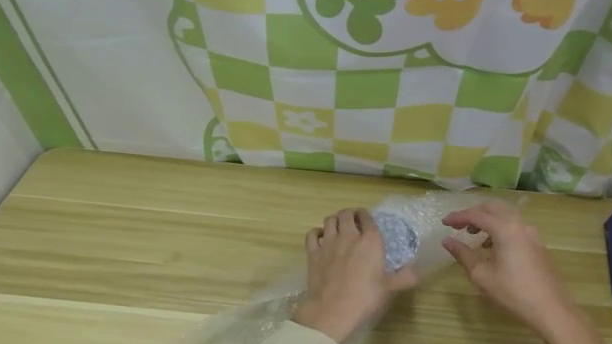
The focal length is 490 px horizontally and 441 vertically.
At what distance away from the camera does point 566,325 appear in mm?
410

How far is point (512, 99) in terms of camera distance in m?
0.557

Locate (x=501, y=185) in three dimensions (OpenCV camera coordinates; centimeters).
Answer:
(30.1, 2.3, 74.5)

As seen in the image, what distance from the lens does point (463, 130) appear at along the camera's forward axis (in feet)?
1.968

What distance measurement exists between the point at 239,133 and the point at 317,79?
0.186 m

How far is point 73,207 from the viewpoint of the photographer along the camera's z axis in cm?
69.7

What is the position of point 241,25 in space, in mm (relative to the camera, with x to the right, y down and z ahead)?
(-64, -162, 478)

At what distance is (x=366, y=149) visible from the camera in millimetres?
686

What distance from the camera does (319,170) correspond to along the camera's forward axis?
0.751m

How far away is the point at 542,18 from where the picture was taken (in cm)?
45.3

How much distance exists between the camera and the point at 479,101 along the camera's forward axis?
22.09 inches

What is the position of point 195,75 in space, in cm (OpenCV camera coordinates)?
(-13.3, -12.9, 58.9)

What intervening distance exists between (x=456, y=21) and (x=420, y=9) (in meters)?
0.046

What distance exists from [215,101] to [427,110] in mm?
264

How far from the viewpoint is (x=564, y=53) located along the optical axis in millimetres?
562
